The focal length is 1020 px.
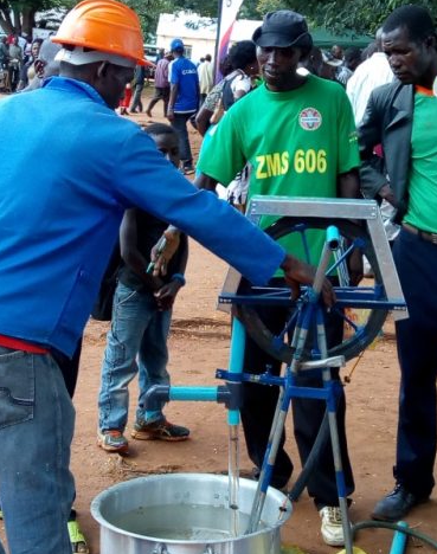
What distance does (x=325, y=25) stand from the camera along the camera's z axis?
61.3ft

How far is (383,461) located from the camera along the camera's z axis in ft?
16.7

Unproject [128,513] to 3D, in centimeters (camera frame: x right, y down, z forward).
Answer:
(-33, 87, 377)

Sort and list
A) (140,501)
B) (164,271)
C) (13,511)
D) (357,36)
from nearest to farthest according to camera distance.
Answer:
(13,511), (140,501), (164,271), (357,36)

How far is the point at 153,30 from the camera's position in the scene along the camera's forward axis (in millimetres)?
48501

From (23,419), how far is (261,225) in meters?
1.36

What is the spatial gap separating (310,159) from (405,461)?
1360 mm

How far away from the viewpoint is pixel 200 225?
2.98 m

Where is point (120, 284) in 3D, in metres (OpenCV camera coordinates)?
(-0.47, 0.04, 4.87)

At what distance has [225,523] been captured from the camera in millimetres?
3881

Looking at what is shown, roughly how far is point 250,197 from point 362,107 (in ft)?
12.9

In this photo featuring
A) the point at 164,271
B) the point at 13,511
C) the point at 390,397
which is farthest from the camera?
the point at 390,397

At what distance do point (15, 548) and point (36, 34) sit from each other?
30.1 metres

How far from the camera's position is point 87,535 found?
417 cm

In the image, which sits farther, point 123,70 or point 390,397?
point 390,397

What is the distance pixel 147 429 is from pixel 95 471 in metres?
0.47

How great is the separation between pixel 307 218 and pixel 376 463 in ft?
6.60

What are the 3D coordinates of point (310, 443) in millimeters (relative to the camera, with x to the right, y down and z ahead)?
(370, 666, 4101)

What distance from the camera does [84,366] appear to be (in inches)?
254

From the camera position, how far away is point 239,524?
379cm

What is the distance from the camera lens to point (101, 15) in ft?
9.96

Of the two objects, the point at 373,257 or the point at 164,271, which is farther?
the point at 164,271

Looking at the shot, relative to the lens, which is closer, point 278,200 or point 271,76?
point 278,200
